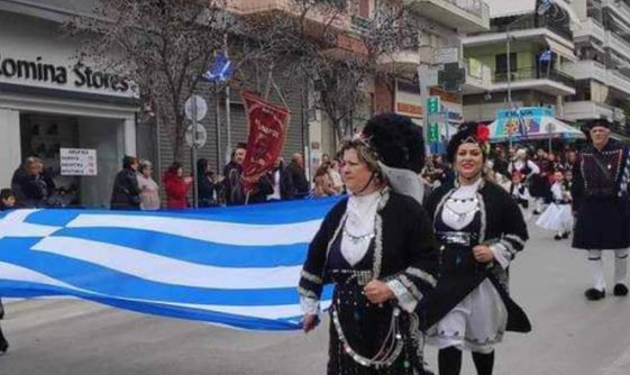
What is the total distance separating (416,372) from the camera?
5186mm

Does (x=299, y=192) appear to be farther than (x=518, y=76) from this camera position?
No

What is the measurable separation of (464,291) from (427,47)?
107 feet

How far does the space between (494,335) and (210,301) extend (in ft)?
6.13

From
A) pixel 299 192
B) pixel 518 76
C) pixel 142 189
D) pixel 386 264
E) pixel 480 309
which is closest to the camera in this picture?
pixel 386 264

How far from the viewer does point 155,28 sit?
17.2 metres

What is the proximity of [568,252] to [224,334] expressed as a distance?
27.1 ft

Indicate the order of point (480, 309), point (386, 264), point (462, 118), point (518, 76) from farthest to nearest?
point (518, 76) > point (462, 118) > point (480, 309) > point (386, 264)

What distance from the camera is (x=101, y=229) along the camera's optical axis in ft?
20.0

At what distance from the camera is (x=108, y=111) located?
801 inches

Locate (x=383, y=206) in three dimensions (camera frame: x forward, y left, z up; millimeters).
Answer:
(4119, -324, -90)

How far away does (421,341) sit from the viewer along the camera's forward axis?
514 cm

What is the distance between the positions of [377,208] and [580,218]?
6.64 metres

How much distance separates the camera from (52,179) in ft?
63.4

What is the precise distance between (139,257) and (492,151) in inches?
764

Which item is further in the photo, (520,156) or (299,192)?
(520,156)

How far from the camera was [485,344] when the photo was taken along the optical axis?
5.61 m

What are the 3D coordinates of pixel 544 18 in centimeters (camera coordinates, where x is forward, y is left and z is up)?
(5315, -1378, 1025)

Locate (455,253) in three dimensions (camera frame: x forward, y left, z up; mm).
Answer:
(5562, -894, -424)

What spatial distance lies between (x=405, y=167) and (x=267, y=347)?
3.56 m

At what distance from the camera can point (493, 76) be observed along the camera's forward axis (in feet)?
186

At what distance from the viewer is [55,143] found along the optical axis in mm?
19804

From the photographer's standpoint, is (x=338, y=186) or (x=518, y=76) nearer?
(x=338, y=186)
